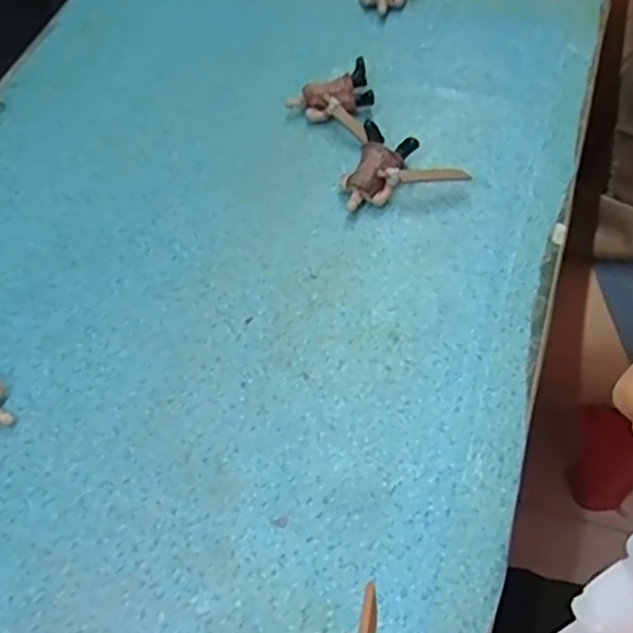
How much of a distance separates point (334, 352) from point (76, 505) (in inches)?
6.16

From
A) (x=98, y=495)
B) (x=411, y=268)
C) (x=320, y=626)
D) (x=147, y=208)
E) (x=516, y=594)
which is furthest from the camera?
(x=516, y=594)

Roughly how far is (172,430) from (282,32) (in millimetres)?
330

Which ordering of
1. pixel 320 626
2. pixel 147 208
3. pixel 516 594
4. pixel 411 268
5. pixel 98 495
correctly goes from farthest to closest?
pixel 516 594 > pixel 147 208 > pixel 411 268 > pixel 98 495 > pixel 320 626

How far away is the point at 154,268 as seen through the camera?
1.369 feet

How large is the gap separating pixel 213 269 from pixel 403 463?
167 mm

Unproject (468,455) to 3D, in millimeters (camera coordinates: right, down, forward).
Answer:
(79, 72, 340)

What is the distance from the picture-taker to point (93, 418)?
1.210 feet

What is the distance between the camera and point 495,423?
34.7 centimetres

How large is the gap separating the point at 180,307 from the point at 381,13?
0.284 metres

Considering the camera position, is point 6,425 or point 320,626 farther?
point 6,425

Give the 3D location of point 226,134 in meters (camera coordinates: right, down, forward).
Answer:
(-0.063, -0.127, 0.470)

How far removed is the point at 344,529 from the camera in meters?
0.327

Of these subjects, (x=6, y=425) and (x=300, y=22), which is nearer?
(x=6, y=425)

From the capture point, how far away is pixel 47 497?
0.349m

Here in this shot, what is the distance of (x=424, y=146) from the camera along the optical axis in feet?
1.464

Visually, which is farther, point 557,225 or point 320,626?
point 557,225

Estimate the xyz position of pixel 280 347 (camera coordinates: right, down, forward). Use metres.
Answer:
(-0.020, 0.018, 0.382)

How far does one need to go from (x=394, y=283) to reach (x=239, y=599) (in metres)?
0.193

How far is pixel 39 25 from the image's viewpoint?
539 mm

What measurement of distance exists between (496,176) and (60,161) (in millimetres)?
297

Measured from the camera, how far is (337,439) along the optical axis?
351mm

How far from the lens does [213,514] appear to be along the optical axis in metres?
0.335
